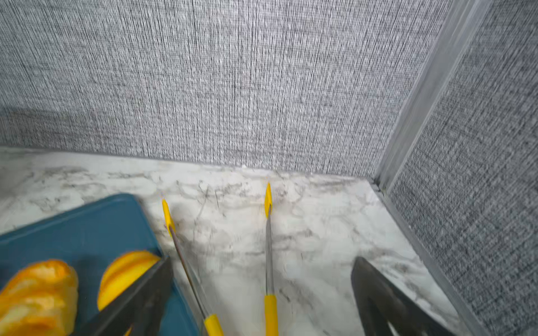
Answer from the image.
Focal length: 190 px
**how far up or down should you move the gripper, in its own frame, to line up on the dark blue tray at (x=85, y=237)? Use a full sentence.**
The gripper's vertical error to the dark blue tray at (x=85, y=237), expressed in its own frame, is 5.5 in down.

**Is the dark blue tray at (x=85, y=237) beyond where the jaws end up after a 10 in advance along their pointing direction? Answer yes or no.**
No

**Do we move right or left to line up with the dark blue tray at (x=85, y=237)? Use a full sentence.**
Horizontally, the dark blue tray at (x=85, y=237) is offset from the gripper to the left.

